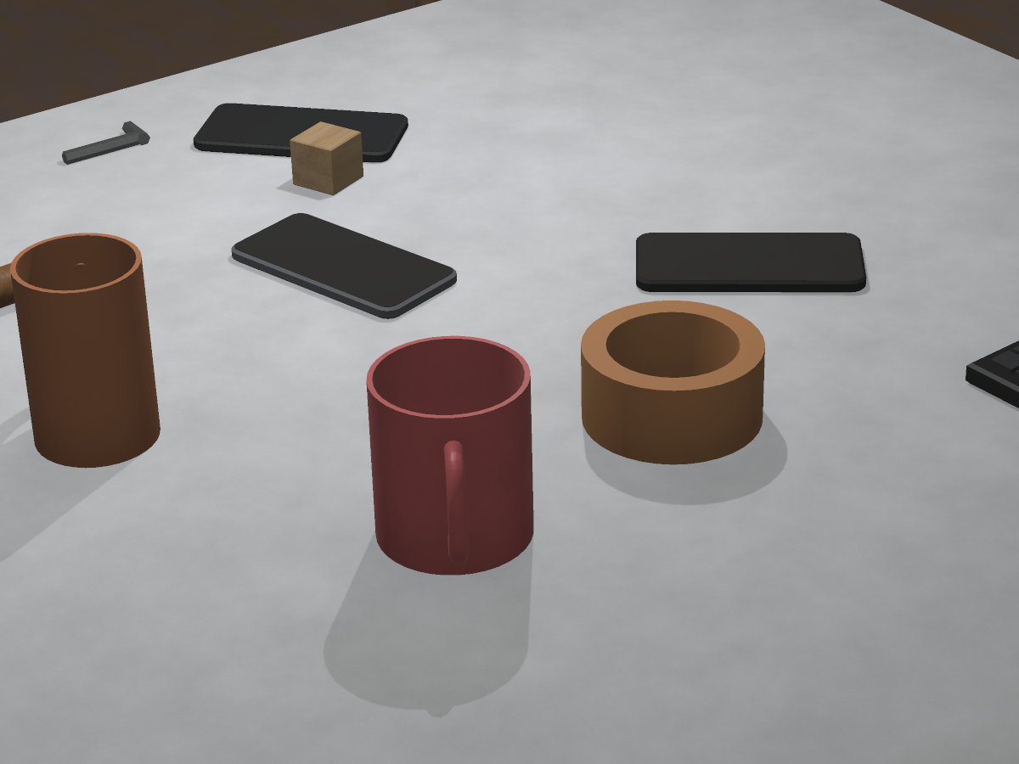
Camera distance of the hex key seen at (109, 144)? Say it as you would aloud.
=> six feet
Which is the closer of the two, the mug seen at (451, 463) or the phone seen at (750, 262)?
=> the mug
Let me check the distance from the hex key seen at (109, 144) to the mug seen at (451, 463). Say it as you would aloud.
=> two feet
